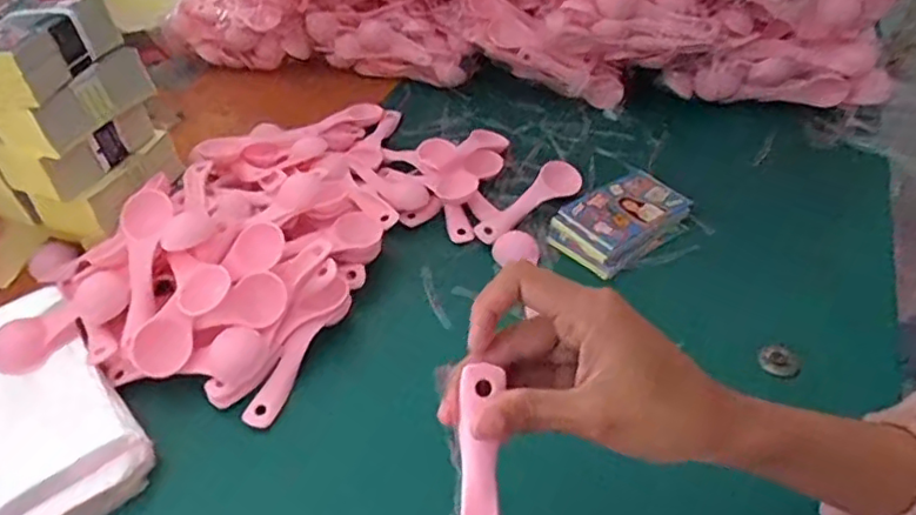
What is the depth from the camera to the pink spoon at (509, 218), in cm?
58.6
